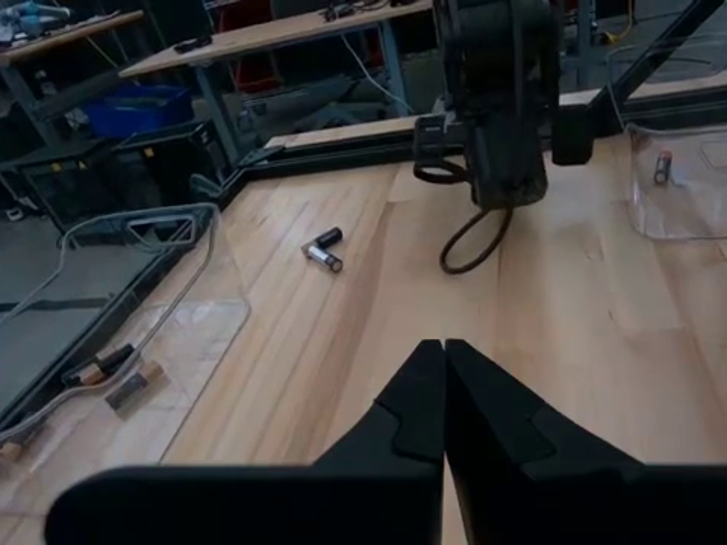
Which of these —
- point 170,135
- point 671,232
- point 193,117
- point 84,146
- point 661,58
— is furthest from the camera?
point 193,117

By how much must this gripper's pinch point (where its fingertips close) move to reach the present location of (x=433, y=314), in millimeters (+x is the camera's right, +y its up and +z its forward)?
(44, -16, 312)

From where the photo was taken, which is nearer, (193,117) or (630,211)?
(630,211)

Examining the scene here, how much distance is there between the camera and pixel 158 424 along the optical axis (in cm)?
39.6

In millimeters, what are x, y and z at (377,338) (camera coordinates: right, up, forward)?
(13, -56, 415)

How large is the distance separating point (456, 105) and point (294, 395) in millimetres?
261

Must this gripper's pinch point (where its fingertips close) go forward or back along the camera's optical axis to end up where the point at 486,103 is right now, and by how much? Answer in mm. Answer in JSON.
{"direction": "forward", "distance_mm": 262}

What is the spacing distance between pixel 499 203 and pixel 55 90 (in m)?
4.26

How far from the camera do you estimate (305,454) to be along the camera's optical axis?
336 mm

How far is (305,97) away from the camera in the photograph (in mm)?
3562

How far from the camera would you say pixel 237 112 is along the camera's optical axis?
3.69 m

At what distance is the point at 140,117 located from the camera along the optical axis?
10.519ft

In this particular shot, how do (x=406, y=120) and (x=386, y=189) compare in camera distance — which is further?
(x=406, y=120)

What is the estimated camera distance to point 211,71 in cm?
319.8

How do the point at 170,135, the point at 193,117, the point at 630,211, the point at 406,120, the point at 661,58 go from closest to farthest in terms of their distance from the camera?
the point at 630,211 → the point at 661,58 → the point at 406,120 → the point at 170,135 → the point at 193,117

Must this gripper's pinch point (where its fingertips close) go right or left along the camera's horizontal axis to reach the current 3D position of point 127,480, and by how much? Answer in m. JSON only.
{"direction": "left", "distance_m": 0.033}

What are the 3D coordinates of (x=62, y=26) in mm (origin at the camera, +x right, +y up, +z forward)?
(-2166, 1779, 3667)

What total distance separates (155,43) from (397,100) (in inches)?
87.16

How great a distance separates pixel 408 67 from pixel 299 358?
3.34 m

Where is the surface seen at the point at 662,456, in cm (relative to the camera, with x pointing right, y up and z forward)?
(17.3, -10.6, 27.0)

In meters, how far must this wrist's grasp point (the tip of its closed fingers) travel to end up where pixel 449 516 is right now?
0.21

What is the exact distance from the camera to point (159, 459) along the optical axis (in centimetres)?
36.7

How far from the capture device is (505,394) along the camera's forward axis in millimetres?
75

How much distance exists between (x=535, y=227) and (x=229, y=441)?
34.3 cm

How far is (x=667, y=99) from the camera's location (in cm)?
59.8

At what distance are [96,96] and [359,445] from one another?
4122 millimetres

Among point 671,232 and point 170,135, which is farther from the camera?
point 170,135
